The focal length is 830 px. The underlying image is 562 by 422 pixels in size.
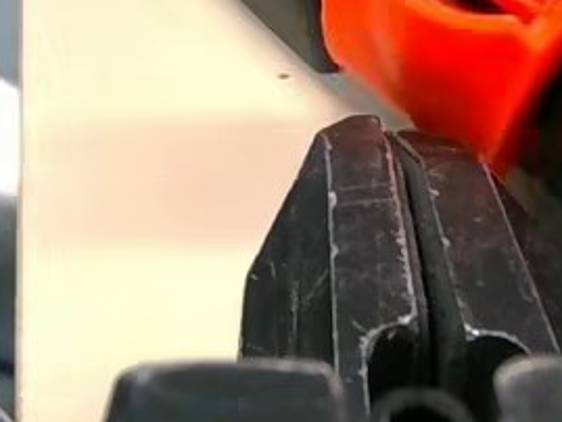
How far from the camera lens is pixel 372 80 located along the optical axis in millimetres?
97

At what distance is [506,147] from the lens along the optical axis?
0.088m

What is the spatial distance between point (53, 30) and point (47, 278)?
0.041 m

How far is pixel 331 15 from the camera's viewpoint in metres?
0.096

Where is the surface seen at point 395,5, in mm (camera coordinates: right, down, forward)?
(11, -20, 80)

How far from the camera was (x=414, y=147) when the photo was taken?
0.091 m

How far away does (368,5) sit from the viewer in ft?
0.281

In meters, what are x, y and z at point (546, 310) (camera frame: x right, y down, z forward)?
(0.021, 0.008, 0.066)

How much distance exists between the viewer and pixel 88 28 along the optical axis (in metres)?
0.129

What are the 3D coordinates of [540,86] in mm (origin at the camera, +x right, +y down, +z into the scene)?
(26, -13, 82)

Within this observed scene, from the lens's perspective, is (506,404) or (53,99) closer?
(506,404)

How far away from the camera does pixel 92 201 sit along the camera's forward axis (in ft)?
0.381

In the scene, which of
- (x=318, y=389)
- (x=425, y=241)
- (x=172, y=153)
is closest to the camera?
(x=318, y=389)

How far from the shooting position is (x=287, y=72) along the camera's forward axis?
124 millimetres

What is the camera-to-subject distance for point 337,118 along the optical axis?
0.397 feet

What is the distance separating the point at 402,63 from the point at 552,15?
1.7 centimetres

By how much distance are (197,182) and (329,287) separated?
5.4 centimetres

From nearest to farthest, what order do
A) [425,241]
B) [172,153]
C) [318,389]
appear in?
[318,389] → [425,241] → [172,153]

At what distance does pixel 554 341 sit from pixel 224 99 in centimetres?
7.1

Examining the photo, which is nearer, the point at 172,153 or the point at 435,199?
the point at 435,199

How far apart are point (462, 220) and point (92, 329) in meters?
0.054

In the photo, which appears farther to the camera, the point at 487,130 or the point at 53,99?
the point at 53,99
